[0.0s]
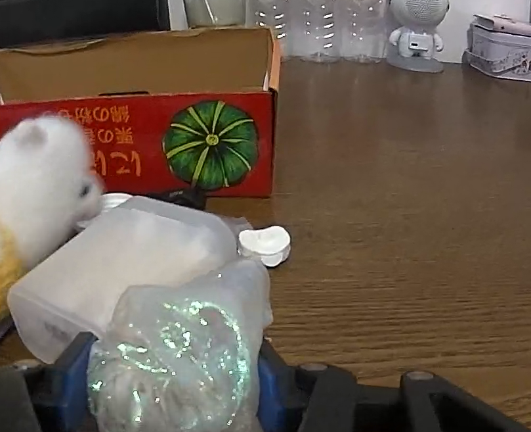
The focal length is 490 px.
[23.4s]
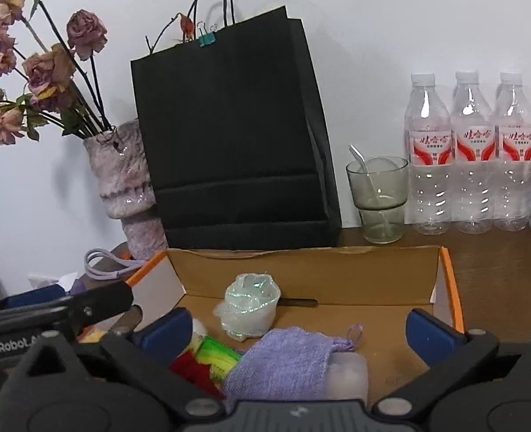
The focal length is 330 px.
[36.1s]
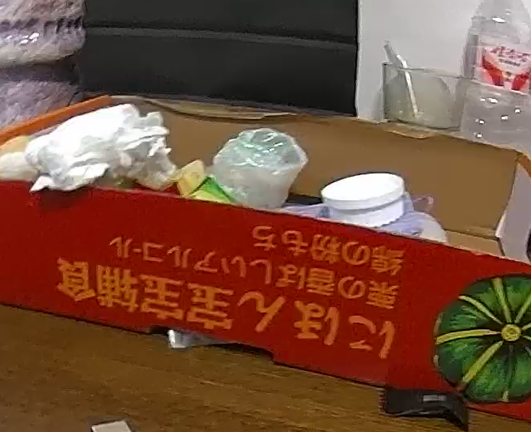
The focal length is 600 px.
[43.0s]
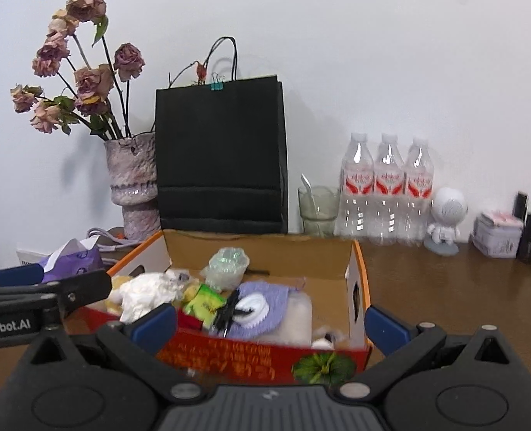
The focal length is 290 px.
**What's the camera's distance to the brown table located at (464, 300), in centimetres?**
35.3 cm.

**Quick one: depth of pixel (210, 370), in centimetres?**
25.3 cm.

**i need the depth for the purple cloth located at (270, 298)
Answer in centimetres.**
31.5 cm.

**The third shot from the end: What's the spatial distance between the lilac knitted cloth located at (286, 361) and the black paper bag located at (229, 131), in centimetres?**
28.0 cm.

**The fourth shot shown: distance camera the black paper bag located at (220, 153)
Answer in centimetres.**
50.6 cm.

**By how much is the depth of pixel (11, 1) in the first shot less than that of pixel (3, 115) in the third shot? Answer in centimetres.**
7.9 cm.

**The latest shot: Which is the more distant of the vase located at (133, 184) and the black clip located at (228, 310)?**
The vase.

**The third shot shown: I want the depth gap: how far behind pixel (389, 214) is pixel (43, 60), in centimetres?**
27.3 cm.

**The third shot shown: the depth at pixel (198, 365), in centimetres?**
24.8 cm.

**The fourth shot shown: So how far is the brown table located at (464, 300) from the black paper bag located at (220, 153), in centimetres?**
48.0 cm.

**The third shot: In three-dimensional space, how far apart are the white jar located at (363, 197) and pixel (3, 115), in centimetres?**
45.0 cm.

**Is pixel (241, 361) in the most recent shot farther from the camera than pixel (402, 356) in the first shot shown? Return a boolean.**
True

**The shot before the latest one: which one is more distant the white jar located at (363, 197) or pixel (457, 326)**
The white jar located at (363, 197).

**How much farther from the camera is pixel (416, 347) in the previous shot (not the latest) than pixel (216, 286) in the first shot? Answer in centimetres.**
10.7 cm.

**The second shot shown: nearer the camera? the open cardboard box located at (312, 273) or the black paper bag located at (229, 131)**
The open cardboard box.

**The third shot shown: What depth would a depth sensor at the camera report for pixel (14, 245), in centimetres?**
26.3 cm.

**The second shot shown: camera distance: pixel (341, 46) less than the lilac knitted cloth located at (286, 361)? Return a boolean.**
False

